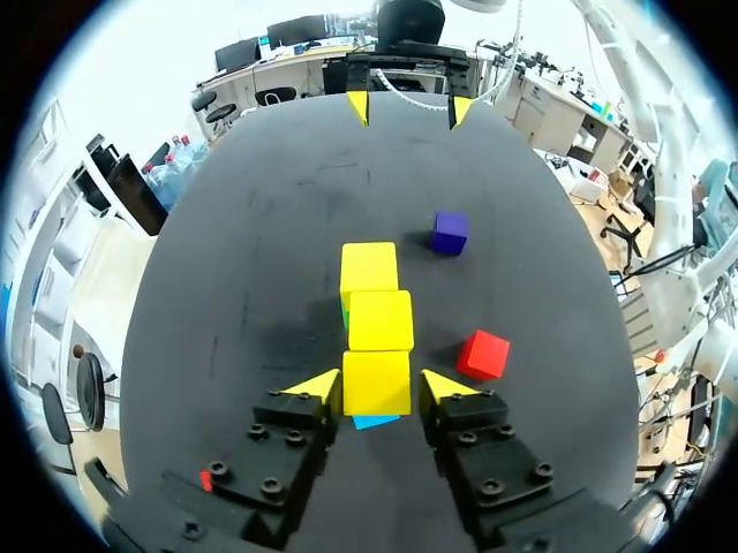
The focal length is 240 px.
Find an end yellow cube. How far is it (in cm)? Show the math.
Pixel: (370, 262)
Opposite edges: (340, 276), (396, 274)
Span in pixels = sqrt((396 - 340)^2 + (276 - 274)^2) = 56 px
Actual span ≈ 3.0 cm
Depth = focal length * actual span / span in pixels = 240 * 3.0 / 56 = 12.9 cm
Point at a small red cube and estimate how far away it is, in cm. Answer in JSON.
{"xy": [482, 357], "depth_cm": 16.4}
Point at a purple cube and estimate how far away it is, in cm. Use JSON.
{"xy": [452, 225], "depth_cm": 22.4}
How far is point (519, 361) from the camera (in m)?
0.189
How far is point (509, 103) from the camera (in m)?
1.493
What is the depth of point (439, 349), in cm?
19.7
